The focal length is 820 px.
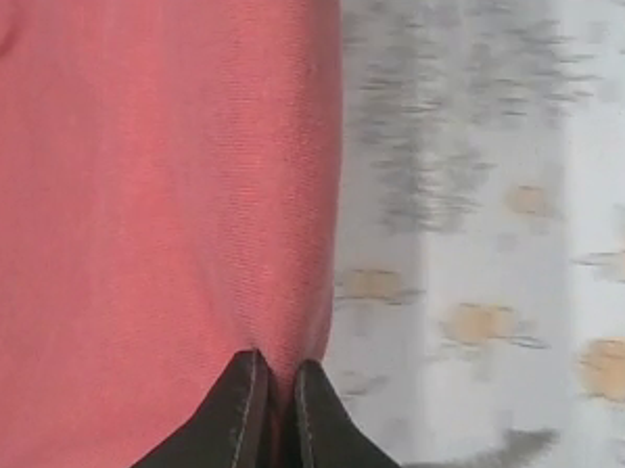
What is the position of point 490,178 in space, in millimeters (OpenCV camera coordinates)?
(56, -17, 261)

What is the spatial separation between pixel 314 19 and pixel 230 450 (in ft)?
0.274

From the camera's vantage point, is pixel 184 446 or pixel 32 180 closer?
pixel 184 446

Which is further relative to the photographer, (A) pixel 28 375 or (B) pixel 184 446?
(A) pixel 28 375

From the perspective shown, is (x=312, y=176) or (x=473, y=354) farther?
(x=473, y=354)

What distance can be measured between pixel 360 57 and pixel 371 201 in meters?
0.048

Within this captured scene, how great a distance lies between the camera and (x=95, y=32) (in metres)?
0.250

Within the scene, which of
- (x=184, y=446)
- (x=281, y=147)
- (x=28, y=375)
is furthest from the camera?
(x=28, y=375)

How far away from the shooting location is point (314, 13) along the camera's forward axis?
150 mm

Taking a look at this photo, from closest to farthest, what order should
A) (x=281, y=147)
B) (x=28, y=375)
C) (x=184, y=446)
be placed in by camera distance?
1. (x=184, y=446)
2. (x=281, y=147)
3. (x=28, y=375)

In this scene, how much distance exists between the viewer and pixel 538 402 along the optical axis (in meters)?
0.251

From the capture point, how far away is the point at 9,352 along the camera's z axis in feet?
0.817

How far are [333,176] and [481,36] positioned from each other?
0.139 meters

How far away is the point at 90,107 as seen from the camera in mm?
251

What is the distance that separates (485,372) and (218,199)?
13.9 centimetres

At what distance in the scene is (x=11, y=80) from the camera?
26.3cm

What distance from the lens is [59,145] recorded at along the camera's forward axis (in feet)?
0.833

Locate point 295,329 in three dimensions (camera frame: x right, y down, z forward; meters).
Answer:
(-0.003, 0.016, 0.141)

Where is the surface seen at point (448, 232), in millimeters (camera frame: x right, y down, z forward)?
(43, 0, 261)

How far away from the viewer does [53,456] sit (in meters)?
0.236

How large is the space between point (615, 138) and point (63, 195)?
0.563 ft

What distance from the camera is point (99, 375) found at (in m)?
0.227

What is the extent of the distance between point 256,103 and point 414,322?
13.2cm
